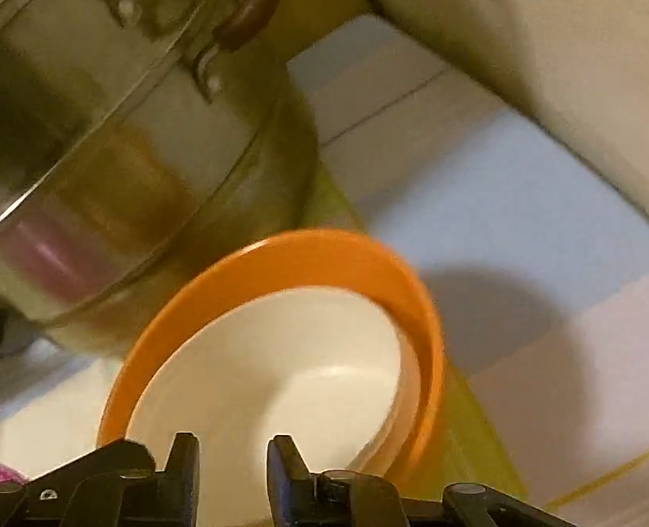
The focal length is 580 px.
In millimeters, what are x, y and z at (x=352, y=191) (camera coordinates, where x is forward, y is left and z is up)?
(375, -18, 46)

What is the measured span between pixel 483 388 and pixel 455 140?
0.169 metres

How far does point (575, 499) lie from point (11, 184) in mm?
276

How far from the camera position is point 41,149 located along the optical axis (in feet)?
0.785

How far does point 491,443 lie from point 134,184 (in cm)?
20.2

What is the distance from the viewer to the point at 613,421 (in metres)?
0.210

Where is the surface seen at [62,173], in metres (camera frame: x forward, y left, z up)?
(0.246, 0.117, 0.043)

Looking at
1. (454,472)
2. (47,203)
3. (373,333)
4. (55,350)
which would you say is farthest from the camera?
(55,350)

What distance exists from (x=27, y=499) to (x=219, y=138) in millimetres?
238

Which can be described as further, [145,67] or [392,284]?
[145,67]

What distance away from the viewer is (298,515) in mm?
90

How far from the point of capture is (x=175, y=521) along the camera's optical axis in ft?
0.277

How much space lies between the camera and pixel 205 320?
0.859 feet

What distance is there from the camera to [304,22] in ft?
1.694

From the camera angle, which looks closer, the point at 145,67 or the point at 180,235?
the point at 145,67

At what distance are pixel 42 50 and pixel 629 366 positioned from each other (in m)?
0.281

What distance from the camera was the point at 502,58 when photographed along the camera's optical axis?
1.119ft

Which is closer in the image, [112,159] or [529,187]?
[112,159]

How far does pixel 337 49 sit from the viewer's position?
0.501m

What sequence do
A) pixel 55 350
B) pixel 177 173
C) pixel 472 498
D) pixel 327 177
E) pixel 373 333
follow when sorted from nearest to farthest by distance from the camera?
pixel 472 498 → pixel 373 333 → pixel 177 173 → pixel 327 177 → pixel 55 350

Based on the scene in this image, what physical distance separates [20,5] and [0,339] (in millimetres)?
384

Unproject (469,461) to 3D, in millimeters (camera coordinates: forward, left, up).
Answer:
(231, -63, -81)

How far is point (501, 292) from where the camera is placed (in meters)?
0.276
